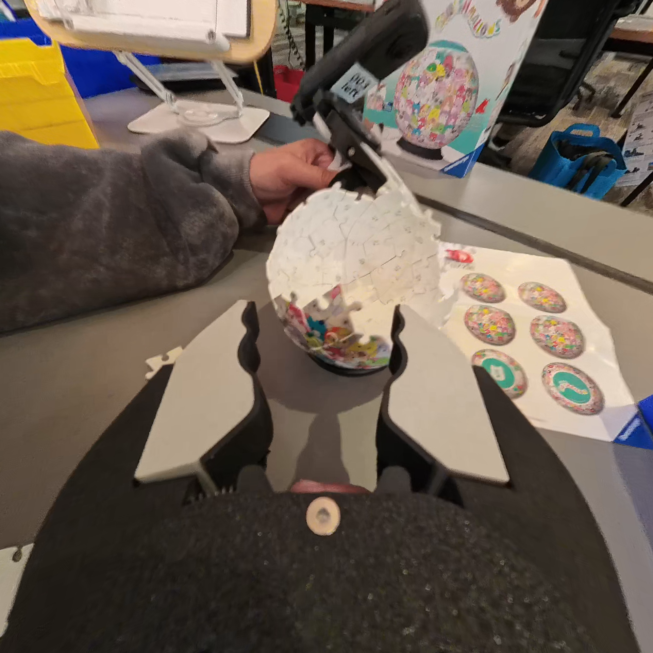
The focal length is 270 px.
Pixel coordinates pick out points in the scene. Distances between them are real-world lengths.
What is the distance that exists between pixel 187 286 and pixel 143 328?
5.6 centimetres

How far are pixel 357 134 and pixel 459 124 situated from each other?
9.67 inches

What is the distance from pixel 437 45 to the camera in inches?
13.63

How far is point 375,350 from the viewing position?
15.5 cm

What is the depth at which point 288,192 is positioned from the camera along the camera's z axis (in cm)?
26.9

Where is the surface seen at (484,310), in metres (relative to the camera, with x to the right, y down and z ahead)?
(0.155, -0.016, 0.268)

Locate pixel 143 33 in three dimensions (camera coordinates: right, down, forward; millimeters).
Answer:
(-236, -378, 353)

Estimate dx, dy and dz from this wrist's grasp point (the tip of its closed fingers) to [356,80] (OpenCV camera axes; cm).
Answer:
(2.7, -20.8, 10.1)

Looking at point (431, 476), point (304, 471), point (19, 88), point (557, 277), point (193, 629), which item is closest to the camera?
point (193, 629)

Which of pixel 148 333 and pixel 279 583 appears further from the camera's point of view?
pixel 148 333

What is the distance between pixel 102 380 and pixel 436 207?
0.42 meters

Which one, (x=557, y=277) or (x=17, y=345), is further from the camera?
(x=557, y=277)

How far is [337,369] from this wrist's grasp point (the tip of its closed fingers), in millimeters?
89

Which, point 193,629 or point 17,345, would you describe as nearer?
point 193,629

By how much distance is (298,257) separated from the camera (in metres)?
0.19

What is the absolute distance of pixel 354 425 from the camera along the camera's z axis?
200 millimetres

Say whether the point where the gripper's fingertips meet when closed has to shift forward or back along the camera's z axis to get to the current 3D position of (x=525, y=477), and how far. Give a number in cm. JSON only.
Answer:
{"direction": "back", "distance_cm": 8.4}

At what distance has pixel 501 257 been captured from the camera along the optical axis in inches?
12.52

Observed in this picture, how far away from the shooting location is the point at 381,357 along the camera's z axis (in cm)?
16.3

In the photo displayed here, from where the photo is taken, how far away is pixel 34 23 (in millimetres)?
605

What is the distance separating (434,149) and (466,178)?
0.07m

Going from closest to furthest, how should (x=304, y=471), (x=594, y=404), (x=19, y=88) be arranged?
(x=304, y=471) → (x=594, y=404) → (x=19, y=88)

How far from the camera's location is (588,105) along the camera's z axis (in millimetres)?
2787

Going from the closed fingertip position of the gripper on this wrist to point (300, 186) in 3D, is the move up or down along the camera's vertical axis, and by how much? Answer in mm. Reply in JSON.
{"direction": "up", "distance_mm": 122}

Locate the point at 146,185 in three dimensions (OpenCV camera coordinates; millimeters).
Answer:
(-168, -131, 256)

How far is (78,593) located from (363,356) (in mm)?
132

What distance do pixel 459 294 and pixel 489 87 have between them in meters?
0.28
